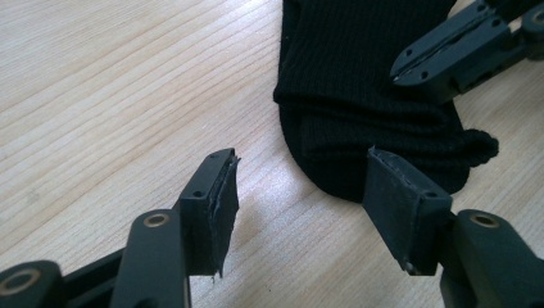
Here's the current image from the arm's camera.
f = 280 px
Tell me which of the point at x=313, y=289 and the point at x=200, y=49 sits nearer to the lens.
The point at x=313, y=289.

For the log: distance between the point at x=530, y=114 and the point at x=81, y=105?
236 millimeters.

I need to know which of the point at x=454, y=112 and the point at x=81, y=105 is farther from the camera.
The point at x=81, y=105.

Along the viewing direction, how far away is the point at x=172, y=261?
51 millimeters.

